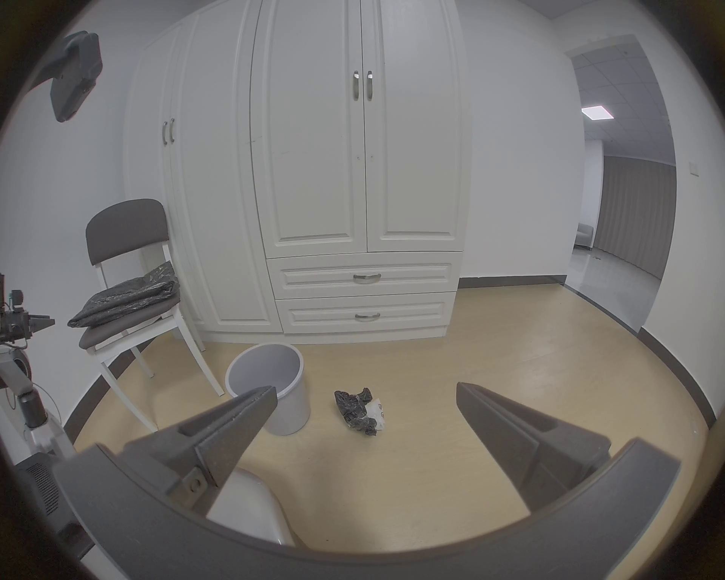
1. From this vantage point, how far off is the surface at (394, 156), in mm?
580
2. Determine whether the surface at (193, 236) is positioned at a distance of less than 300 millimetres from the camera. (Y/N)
N
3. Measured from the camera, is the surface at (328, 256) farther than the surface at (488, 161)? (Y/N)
N
